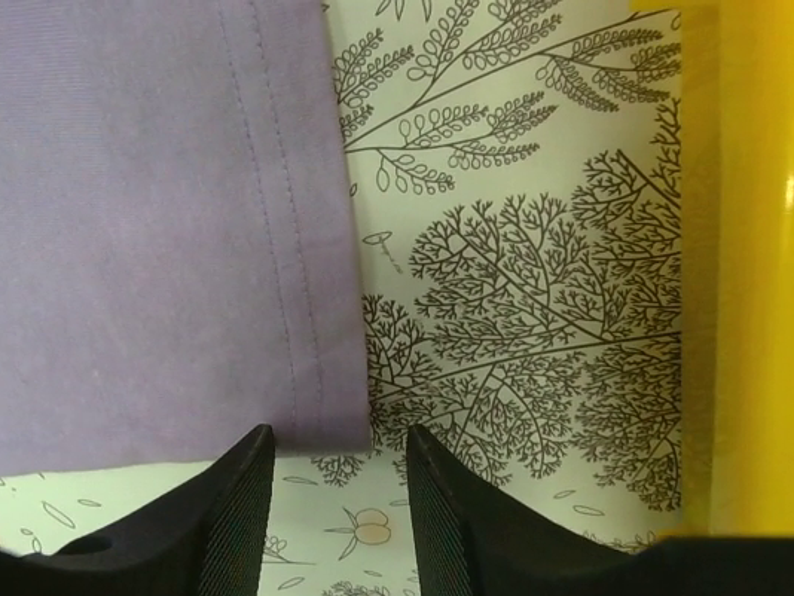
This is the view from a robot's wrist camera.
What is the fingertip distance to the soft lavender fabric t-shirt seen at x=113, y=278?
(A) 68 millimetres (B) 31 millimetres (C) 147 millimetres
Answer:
A
